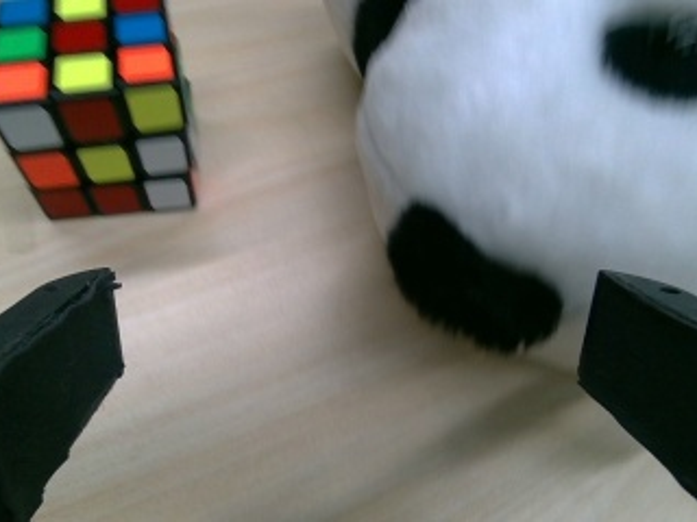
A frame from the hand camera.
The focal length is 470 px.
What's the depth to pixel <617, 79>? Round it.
10 cm
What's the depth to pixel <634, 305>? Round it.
8 cm
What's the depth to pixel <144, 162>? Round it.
15 cm
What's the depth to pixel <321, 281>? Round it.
17 cm
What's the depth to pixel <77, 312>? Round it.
7 cm
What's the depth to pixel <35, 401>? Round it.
6 cm
